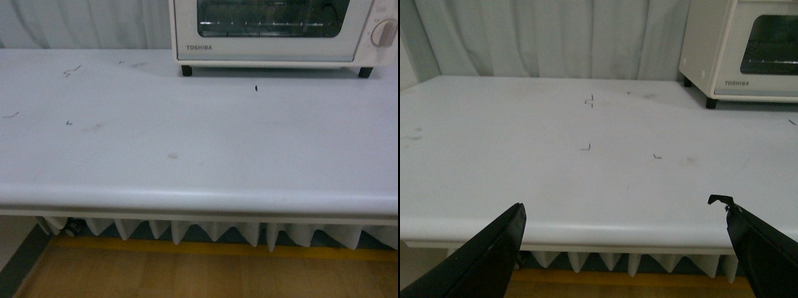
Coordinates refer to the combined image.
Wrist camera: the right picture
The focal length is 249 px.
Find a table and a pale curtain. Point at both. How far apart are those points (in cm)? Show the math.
Table: pixel (524, 155), depth ≈ 37.1 cm
Pale curtain: pixel (555, 37), depth ≈ 61.5 cm
Gap across the image ≈ 29.1 cm
Depth gap = 61.5 − 37.1 = 24.4 cm
Straight-line distance = √(gap across the image² + depth gap²) = √(29.1² + 24.4²) = 38.0 cm
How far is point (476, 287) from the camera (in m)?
0.07
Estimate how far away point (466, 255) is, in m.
0.07
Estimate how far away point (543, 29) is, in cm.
60.4
